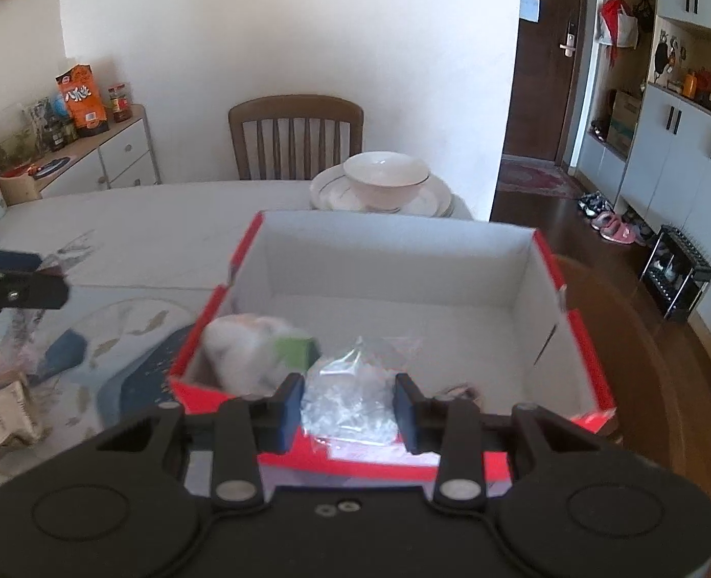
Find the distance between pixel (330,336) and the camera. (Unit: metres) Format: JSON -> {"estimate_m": 0.382}
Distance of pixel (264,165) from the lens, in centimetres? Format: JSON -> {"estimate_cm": 124.9}
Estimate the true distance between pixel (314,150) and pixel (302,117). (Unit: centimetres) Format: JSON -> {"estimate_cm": 12.6}
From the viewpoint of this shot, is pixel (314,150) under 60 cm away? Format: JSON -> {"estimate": false}
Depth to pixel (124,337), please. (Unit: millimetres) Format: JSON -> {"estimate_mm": 374}
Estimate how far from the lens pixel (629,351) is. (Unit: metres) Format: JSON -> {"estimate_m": 0.343}
